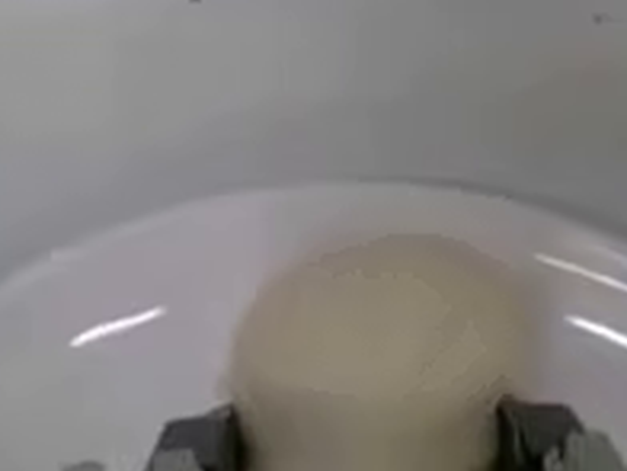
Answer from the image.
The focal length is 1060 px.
What's the distance to the surface at (97, 456) from the camera position? Use a full sentence.
The distance between the lens and the surface at (97, 456) is 10.2 inches.
Distance of the surface at (487, 20) from the lens? Use a full sentence.
From where the picture was taken, the surface at (487, 20) is about 11.5 inches away.
Depth estimate for the surface at (609, 299), please. Use a full sentence.
Along the camera's viewing axis, the surface at (609, 299) is 10.2 inches out.
Please give distance of the surface at (561, 181) from the surface at (267, 219). Use a full sentence.
In the real scene, the surface at (561, 181) and the surface at (267, 219) are separated by 3.2 inches, point to point.
